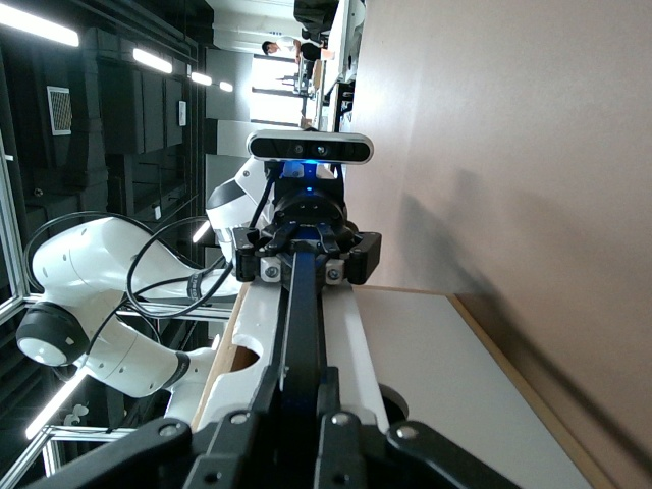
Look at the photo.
Estimate the extra distance from the camera to the point at column 493, row 346 compared with the handle near column 303, row 316. Use a full sentence.
Answer:
The offset in depth of the point at column 493, row 346 relative to the handle near column 303, row 316 is 5.1 inches.
Does the camera see the point at column 357, row 426 from a shorter distance than the point at column 567, row 308? Reply YES or NO.
Answer:
YES
Is the point at column 318, row 209 nearer than 20 inches to the camera or not? Reply YES or NO.
Answer:
YES
